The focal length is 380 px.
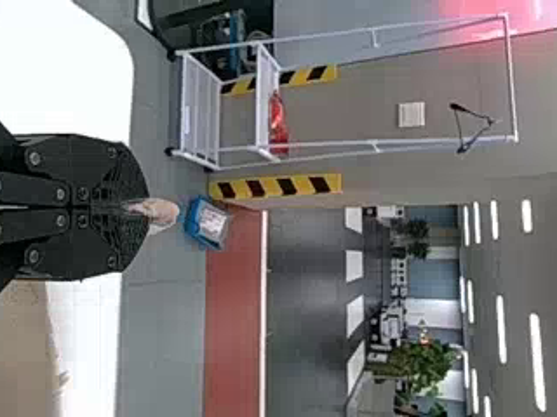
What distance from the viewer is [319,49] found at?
212.1 centimetres

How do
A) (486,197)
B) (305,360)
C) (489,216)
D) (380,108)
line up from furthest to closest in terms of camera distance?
(489,216)
(305,360)
(486,197)
(380,108)

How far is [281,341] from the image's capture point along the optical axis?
3386mm

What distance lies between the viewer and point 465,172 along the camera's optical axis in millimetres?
1765

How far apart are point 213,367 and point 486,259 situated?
7981mm

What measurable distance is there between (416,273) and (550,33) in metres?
12.250

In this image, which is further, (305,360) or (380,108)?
(305,360)

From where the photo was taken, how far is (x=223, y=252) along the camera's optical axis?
8.119 feet

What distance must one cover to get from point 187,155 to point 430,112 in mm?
1236

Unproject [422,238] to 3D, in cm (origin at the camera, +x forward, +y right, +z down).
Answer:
(1316.9, 499.7, 106.2)

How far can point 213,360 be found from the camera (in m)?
2.320

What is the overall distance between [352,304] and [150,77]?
230.36 inches

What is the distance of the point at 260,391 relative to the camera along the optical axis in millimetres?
2920

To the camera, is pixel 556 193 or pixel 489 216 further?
pixel 489 216

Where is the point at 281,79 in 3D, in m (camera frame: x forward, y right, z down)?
(2.168, 0.014, -0.748)

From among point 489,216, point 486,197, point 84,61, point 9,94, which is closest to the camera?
point 9,94

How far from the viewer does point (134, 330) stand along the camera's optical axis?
5.601ft

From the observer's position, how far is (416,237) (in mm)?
13244

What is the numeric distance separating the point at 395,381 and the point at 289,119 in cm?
803.5

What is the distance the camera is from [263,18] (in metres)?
2.394

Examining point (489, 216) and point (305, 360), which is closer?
point (305, 360)

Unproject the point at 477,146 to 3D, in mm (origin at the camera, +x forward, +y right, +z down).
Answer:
(1756, 929, -289)

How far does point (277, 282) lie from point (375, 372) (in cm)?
571.5
